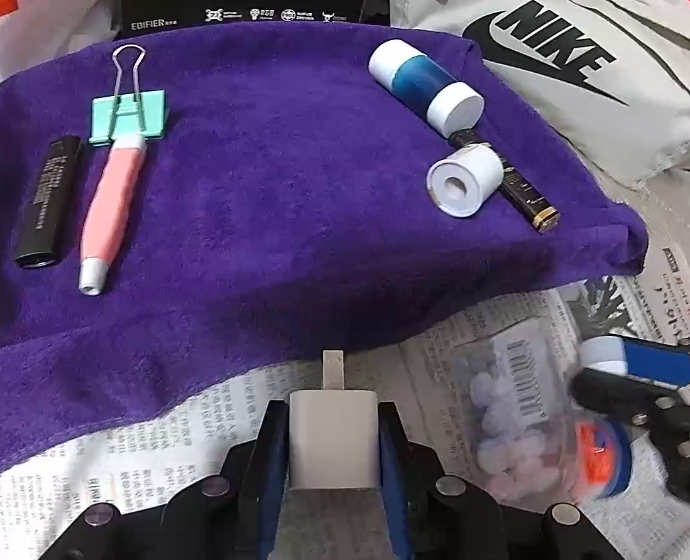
Q: From the camera, how far is the grey Nike bag seen at (575,49)? Give it in meters. Not visible? Then just say 'absent'.
A: Approx. 0.226 m
Q: From this vantage point, how far off is the spot at (466,55)? Give it in meters.
A: Approx. 0.249 m
Q: 0.5 m — is the blue-and-white bottle seen at (425,84) closer than that to the camera? Not visible? Then just say 'absent'.
A: Yep
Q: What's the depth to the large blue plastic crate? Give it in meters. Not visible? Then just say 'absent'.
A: absent
